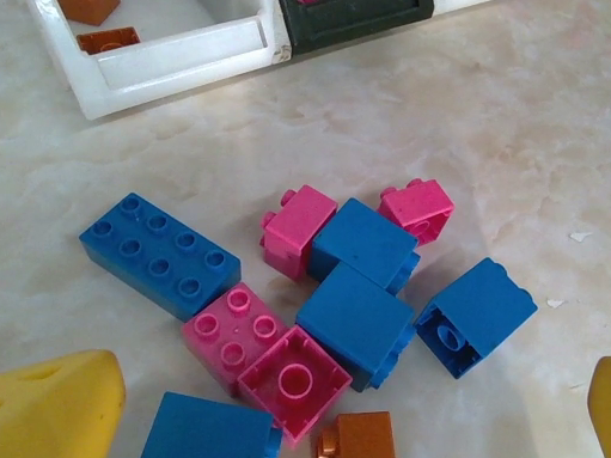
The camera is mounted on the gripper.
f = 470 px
Held up as a printed transparency and seen from its reverse side, which side of the blue block at (138, 242) would the blue brick at (472, 316) be on, right or left?
1) left
2) right
Answer: 1) left
Placing cropped thumbnails of the brown-orange lego at (355, 447) and the blue block at (138, 242) side by side in their original left-to-right order, which would be at the right end, the brown-orange lego at (355, 447) or the blue block at (138, 242)?
1) the brown-orange lego
2) the blue block
Answer: 1) the brown-orange lego
In which direction, leftward or rightward from the camera, would a sideways sweep of the blue brick at (472, 316) bring it into contact with the brown-orange lego at (355, 447)?
1) leftward
2) rightward
Answer: 1) leftward
